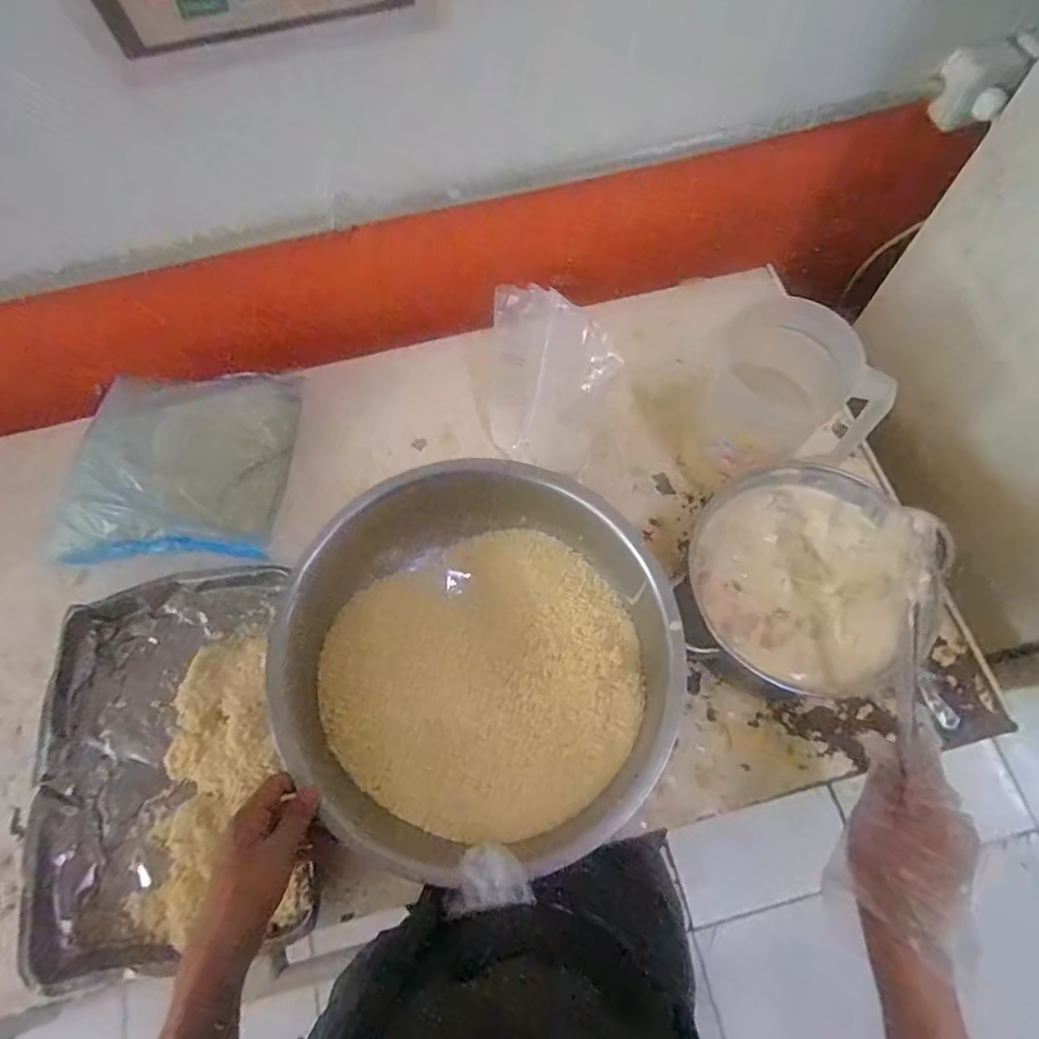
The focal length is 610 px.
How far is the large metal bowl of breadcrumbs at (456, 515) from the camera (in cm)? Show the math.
Endpoints: (453, 459), (453, 886)
Actual size ≈ 43.7 cm
Size in the image = 886 - 459 = 427 px
Depth = focal length · actual size / size in the image = 610 · 43.7 / 427 = 62.4 cm
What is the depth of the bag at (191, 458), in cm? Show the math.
Endpoints: (69, 469), (290, 469)
Actual size ≈ 27.7 cm
Size in the image = 290 - 69 = 221 px
Depth = focal length · actual size / size in the image = 610 · 27.7 / 221 = 76.5 cm
